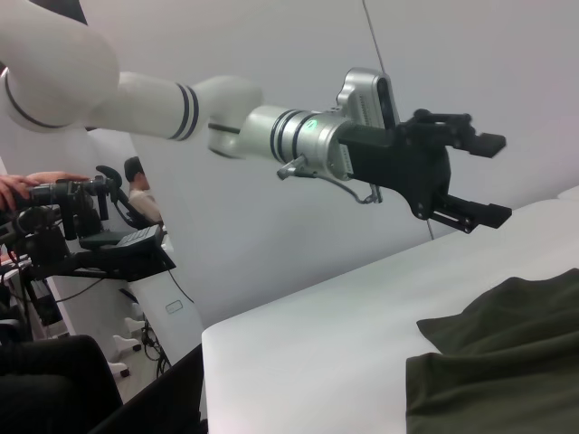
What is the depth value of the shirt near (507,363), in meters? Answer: 0.420 meters
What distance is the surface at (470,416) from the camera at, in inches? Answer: 15.2 inches
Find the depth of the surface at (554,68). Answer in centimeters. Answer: 91.8 centimeters
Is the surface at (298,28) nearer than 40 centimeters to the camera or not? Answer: No
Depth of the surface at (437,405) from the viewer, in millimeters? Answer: 411 millimeters
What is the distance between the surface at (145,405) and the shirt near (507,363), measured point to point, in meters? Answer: 0.443 meters
